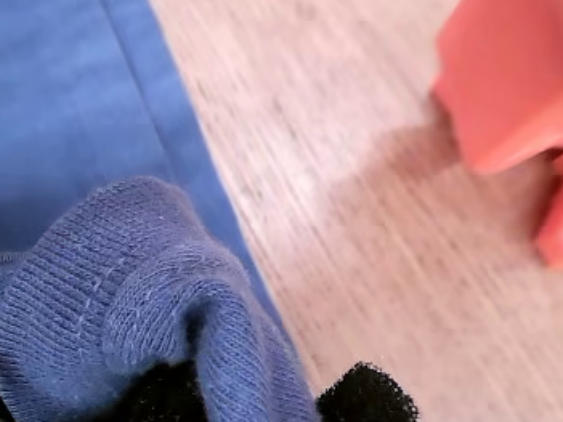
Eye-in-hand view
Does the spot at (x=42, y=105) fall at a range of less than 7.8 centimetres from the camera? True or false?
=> false
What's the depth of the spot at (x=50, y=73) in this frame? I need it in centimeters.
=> 18.7
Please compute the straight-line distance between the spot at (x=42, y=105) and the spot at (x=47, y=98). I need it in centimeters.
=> 0.3
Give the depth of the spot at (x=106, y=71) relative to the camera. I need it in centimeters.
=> 19.1
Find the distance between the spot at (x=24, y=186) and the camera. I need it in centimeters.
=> 17.1
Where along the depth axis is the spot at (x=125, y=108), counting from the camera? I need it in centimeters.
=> 18.7
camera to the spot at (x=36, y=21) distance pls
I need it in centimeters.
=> 19.3
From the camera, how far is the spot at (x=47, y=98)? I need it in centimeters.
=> 18.3
